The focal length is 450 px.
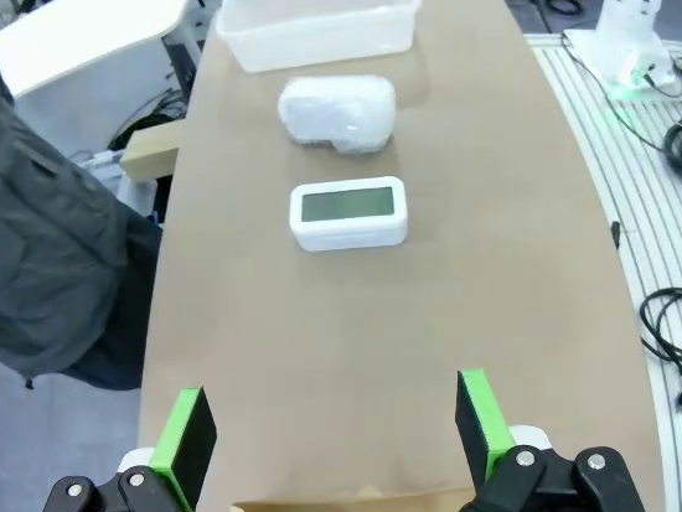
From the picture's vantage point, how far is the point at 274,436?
1.495ft

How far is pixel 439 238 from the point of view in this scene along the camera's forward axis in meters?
0.538

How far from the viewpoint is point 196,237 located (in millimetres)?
591

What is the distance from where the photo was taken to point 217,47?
789 millimetres

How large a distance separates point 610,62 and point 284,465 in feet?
3.078

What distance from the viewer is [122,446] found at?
135.3 cm

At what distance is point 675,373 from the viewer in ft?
1.729

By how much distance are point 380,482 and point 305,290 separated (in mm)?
235

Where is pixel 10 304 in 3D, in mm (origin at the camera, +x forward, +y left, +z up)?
(514, 466, -66)

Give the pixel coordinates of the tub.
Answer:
(315, 15)

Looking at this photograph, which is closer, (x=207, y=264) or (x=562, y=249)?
(x=562, y=249)

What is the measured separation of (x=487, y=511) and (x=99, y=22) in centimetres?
138.0

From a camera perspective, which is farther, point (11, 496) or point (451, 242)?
point (11, 496)

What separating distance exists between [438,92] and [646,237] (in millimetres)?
423

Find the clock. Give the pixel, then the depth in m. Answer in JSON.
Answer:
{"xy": [349, 215], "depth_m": 0.516}

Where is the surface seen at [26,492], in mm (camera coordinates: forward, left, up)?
(1291, 1240, -933)

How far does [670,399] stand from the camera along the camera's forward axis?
513 mm

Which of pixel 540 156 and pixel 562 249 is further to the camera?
pixel 540 156

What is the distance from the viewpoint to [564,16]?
2.015 m
